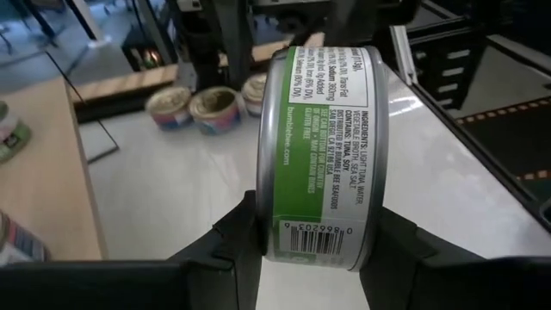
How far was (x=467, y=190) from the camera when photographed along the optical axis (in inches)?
13.44

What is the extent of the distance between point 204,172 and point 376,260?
0.38 meters

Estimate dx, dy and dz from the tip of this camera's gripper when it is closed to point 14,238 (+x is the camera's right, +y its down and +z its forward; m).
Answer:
(-0.162, 0.027, 0.049)

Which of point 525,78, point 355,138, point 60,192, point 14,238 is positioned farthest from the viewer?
point 525,78

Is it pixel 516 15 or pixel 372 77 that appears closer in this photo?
pixel 372 77

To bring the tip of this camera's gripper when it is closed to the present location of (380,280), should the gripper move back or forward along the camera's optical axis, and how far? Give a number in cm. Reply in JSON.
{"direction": "back", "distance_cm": 3.6}

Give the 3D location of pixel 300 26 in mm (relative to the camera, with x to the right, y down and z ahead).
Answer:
(17, -100, 211)

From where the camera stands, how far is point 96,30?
3.23 meters

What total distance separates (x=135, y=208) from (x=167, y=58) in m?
1.83

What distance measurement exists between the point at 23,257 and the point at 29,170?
0.433 feet

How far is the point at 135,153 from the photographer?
1.585 ft

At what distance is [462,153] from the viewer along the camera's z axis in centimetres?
38.3

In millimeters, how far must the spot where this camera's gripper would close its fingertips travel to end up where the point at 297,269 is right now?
221

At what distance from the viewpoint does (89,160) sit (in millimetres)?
484

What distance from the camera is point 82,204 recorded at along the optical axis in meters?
0.21

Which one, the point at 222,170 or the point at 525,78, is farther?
the point at 525,78

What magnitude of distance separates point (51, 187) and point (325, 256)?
25.4 cm

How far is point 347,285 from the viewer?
0.29 metres

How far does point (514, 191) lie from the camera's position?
1.080ft

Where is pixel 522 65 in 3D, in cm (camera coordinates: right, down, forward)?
(165.5, -62.5, 187.3)

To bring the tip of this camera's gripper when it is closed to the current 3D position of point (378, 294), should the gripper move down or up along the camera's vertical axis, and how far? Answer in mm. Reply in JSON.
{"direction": "down", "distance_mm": 18}

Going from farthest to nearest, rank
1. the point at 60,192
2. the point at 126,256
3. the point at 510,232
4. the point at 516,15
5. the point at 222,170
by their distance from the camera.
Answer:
the point at 516,15 → the point at 222,170 → the point at 126,256 → the point at 510,232 → the point at 60,192

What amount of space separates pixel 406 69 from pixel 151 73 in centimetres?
57.8

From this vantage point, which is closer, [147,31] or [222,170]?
[222,170]

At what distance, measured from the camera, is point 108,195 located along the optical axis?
16.61 inches

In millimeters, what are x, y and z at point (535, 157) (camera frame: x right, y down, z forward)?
(1252, -4, 1340)
